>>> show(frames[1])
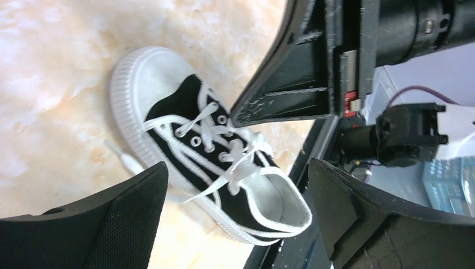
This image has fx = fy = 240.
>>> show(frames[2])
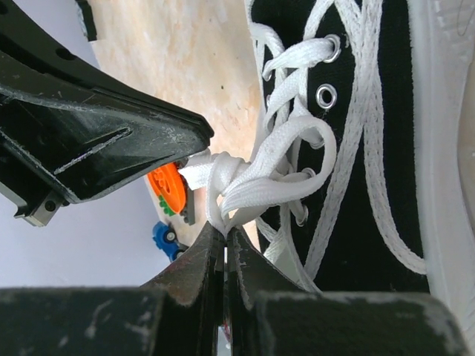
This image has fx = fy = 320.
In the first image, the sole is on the left.
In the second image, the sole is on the right.
